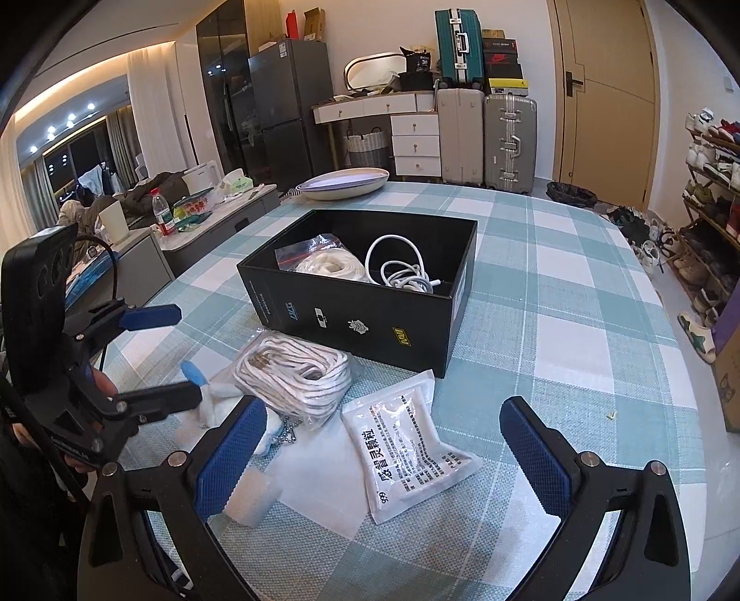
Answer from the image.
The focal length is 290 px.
Relative to the camera, the point at (357, 282) sits at a depth of 176 mm.
The depth at the bag @ (323, 266) is 252 mm.
Relative to the camera, the point at (596, 219) sits at a depth of 410 mm.
The distance of the flat white packet @ (411, 444) from the bag @ (323, 266) is about 170 mm.
